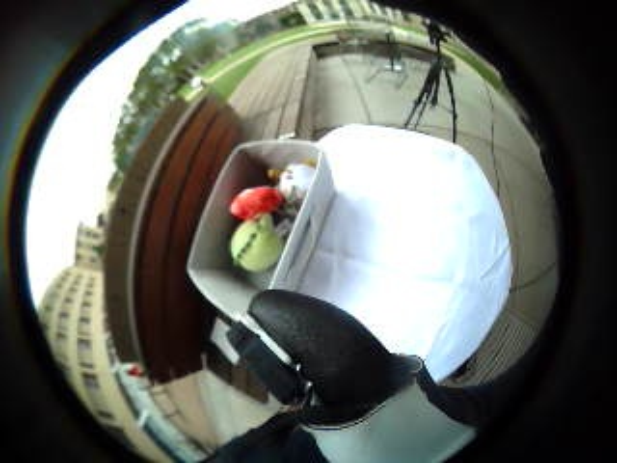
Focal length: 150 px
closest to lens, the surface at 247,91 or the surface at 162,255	the surface at 162,255
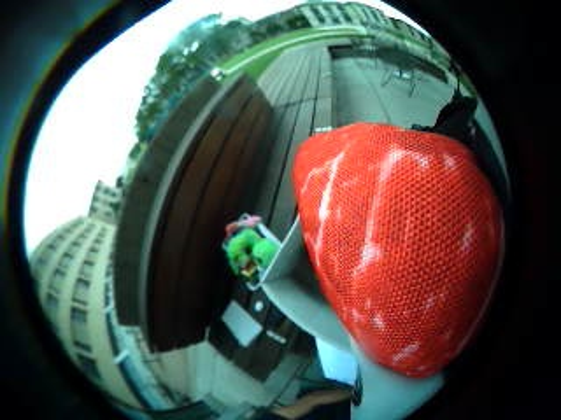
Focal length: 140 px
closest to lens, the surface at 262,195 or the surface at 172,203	the surface at 172,203
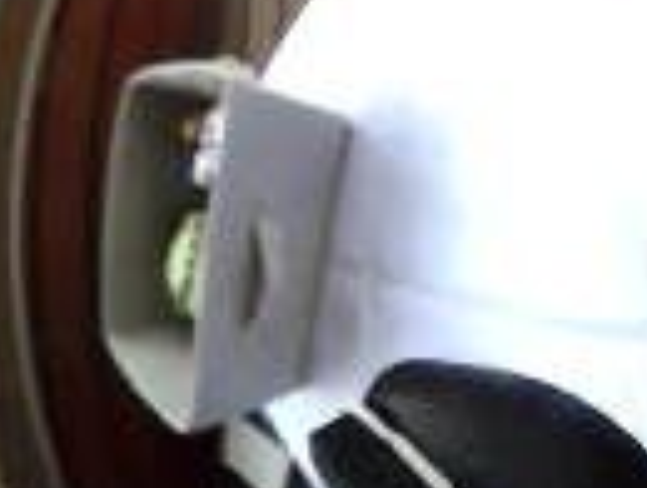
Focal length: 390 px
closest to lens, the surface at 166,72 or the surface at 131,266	the surface at 166,72
